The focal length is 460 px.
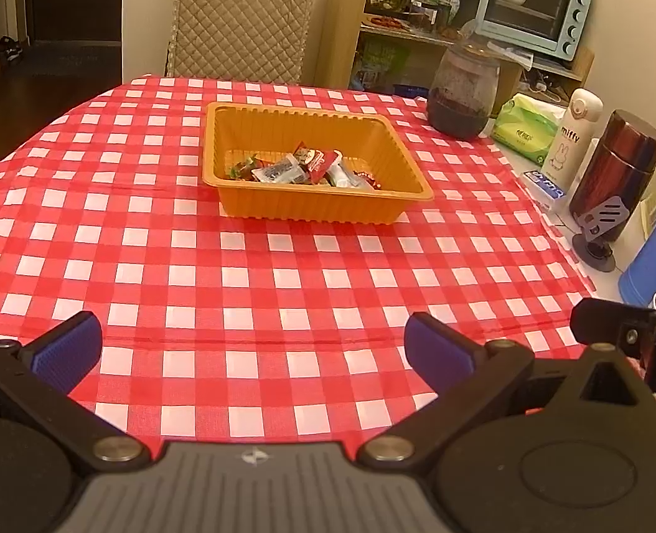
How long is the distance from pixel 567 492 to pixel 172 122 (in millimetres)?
725

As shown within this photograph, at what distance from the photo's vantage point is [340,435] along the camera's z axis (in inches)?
14.58

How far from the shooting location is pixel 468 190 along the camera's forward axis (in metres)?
0.697

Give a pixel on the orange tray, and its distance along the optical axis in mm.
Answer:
[316,208], 542 mm

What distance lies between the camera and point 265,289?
0.471 meters

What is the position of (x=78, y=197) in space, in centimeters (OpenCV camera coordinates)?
(-29.9, -7.8, 49.7)

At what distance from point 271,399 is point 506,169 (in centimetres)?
59.8

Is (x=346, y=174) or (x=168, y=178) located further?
(x=346, y=174)

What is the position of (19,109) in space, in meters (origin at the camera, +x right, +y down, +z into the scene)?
(-1.619, -0.802, 1.954)

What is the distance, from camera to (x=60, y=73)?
2.313 meters

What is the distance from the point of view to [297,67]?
136.3 cm

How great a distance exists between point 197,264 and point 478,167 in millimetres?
519

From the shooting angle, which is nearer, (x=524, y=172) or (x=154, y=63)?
(x=524, y=172)

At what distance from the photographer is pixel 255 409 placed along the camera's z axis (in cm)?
37.1

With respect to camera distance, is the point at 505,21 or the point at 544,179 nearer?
the point at 544,179

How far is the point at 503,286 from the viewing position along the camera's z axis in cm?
55.3

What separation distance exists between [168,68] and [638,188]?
1.291m

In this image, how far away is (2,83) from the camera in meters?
2.101
